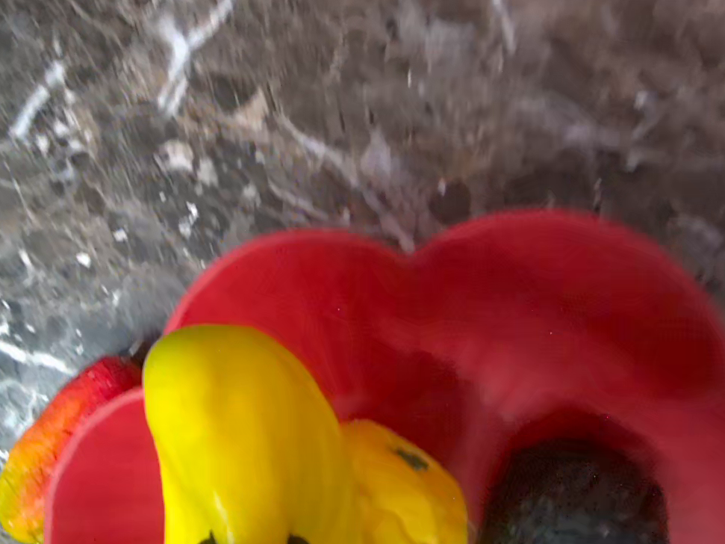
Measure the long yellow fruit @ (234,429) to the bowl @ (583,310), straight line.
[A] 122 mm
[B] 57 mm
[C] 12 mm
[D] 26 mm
A
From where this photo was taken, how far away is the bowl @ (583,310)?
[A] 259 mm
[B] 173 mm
B
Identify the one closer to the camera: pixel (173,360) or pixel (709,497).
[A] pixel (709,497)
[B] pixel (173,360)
B
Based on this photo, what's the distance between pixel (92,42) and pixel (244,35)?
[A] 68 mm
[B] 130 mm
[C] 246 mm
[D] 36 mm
A
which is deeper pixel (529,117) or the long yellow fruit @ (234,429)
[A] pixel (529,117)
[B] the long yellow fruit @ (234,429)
A
